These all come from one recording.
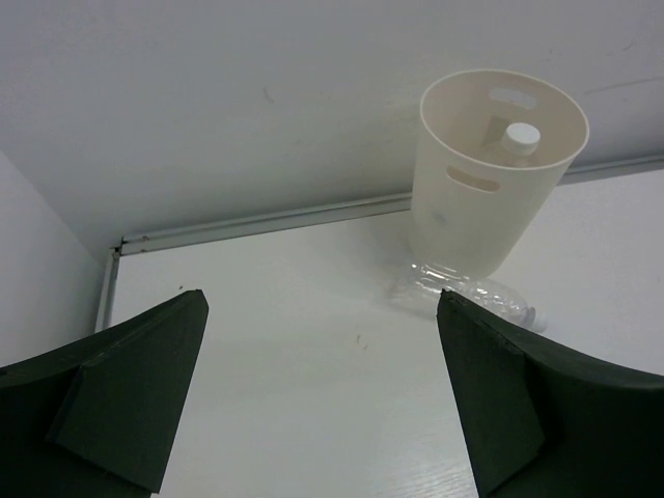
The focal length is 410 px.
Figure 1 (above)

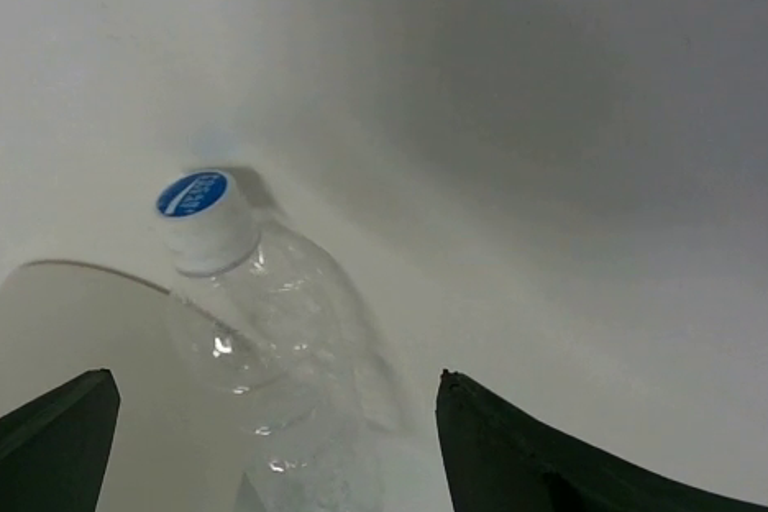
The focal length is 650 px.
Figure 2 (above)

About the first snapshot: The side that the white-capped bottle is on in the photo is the right.
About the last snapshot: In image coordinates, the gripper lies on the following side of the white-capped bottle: right.
